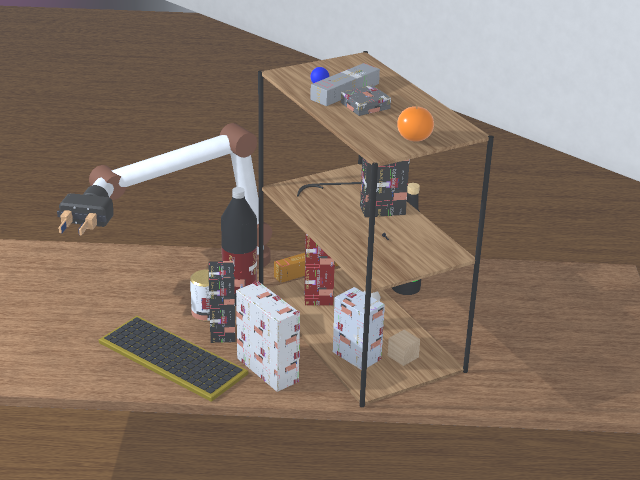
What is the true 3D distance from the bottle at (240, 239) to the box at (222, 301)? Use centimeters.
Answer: approx 18 cm
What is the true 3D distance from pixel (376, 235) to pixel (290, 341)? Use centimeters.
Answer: Looks like 31 cm.
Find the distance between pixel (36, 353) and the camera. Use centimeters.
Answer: Its depth is about 277 cm.
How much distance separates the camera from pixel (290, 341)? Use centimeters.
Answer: Pixel (290, 341) sits about 262 cm away.
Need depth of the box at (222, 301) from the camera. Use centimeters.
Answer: I'd estimate 276 cm.
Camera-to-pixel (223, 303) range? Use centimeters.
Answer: Approximately 277 cm.
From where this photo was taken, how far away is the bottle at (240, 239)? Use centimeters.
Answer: Maybe 286 cm.
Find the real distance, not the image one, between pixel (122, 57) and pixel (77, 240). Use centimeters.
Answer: Around 200 cm.
